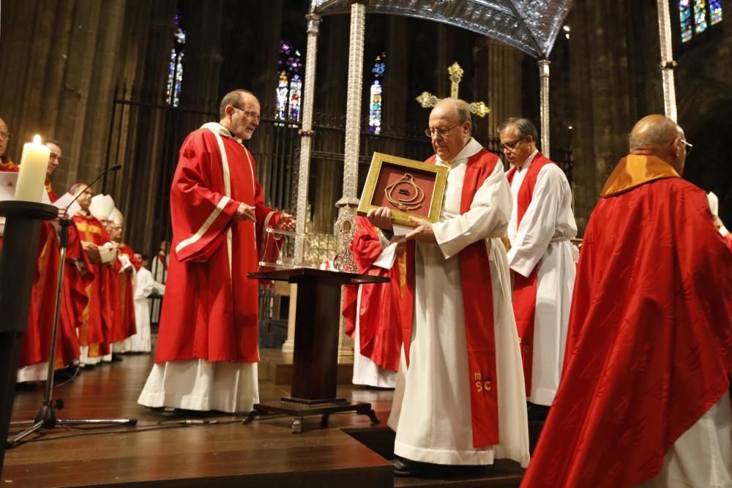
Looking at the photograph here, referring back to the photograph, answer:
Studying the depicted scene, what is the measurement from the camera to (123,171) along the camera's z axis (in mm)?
12672

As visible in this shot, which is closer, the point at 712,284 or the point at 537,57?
the point at 712,284

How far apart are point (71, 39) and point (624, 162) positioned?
8.26 metres

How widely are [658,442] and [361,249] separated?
3216 mm

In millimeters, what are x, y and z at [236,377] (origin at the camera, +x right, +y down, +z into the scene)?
(-757, 780, 3330)

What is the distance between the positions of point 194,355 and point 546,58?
4762mm

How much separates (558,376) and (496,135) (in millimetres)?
8334

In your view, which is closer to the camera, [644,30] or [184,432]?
[184,432]

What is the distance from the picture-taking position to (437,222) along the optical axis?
2.64 meters

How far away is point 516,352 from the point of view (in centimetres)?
275

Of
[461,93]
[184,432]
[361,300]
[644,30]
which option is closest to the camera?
[184,432]

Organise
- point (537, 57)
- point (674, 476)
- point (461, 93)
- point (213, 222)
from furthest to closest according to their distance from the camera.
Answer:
1. point (461, 93)
2. point (537, 57)
3. point (213, 222)
4. point (674, 476)

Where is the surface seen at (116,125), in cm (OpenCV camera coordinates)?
(-505, -240, 1148)

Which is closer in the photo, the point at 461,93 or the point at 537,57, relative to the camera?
the point at 537,57

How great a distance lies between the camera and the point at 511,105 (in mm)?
12188

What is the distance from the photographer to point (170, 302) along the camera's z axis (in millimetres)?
3262

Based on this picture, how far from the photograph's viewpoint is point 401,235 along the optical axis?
261cm

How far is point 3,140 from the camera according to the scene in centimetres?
372

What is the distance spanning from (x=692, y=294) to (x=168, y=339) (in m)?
2.58

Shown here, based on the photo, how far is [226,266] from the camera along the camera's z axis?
3334 mm

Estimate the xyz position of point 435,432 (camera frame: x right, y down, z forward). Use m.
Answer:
(0.30, 0.81, 2.43)

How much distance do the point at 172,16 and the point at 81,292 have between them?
1404 centimetres

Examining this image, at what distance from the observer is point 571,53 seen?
983cm
